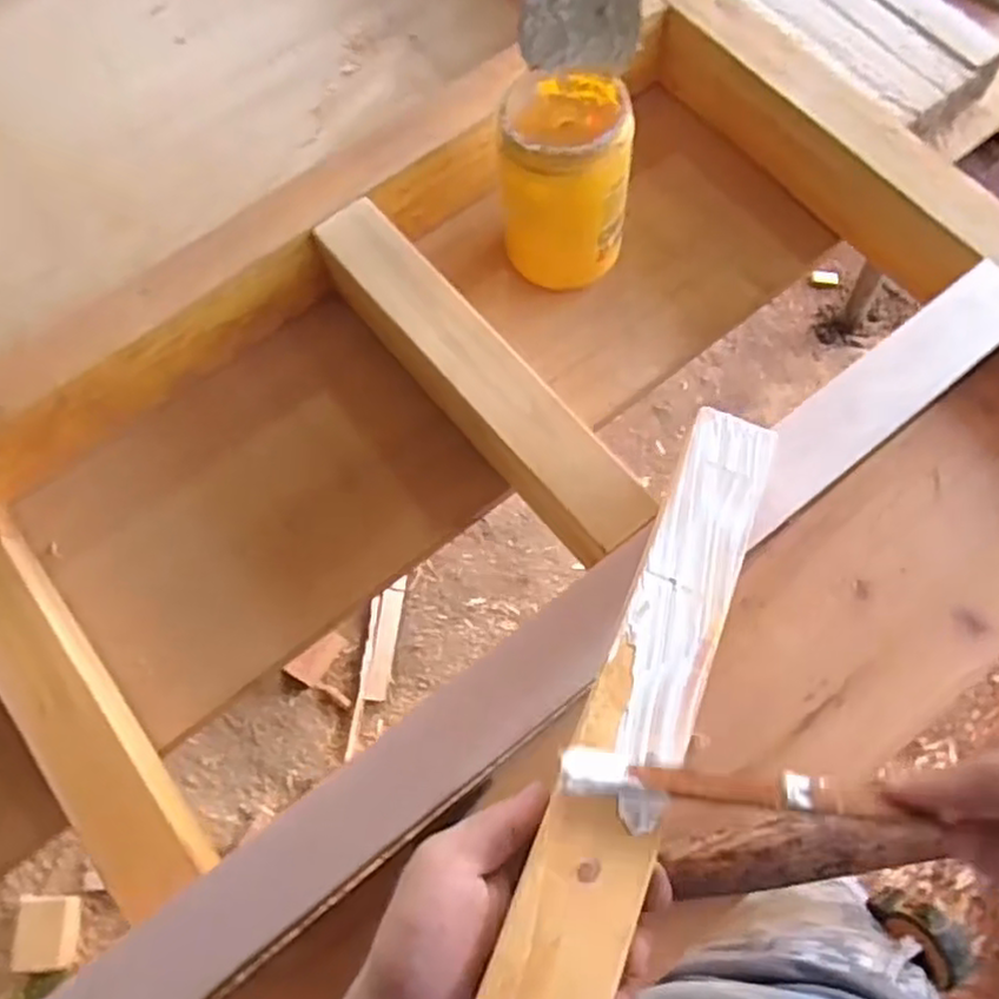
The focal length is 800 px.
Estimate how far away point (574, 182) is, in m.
0.570
